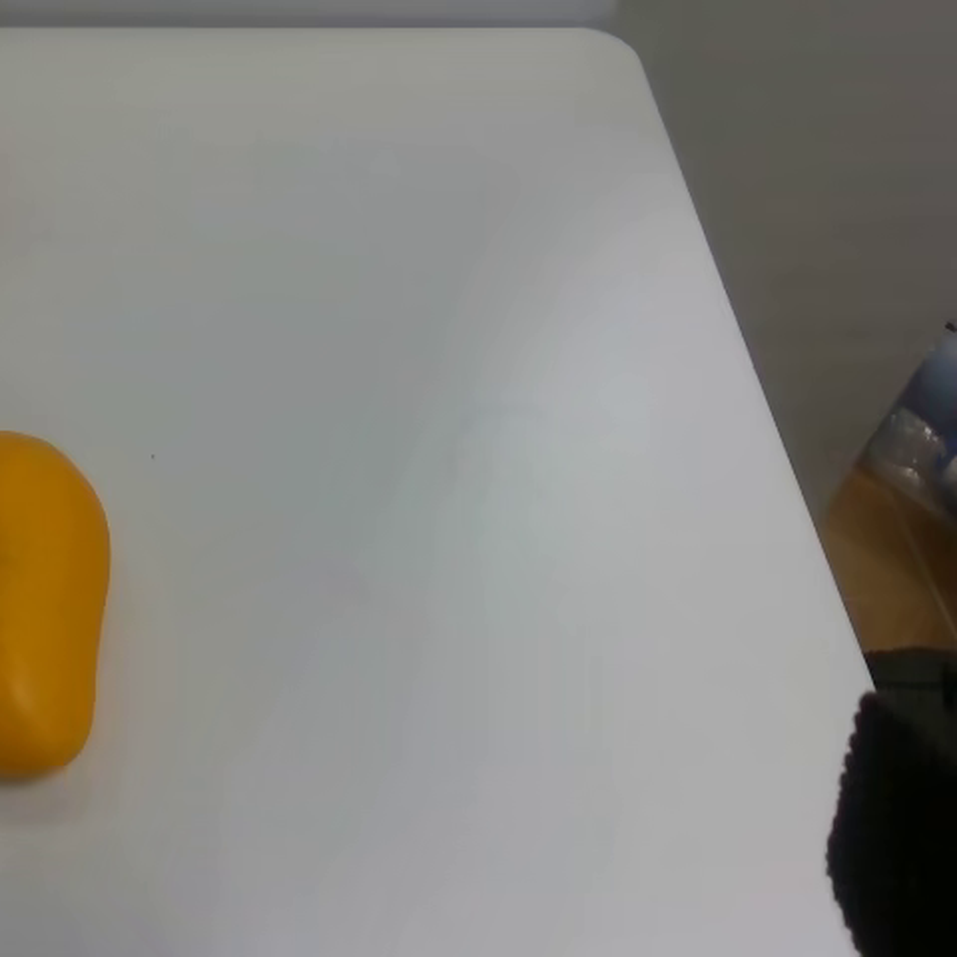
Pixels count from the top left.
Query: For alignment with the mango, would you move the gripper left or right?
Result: Left.
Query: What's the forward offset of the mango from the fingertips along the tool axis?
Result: 23.7 cm.
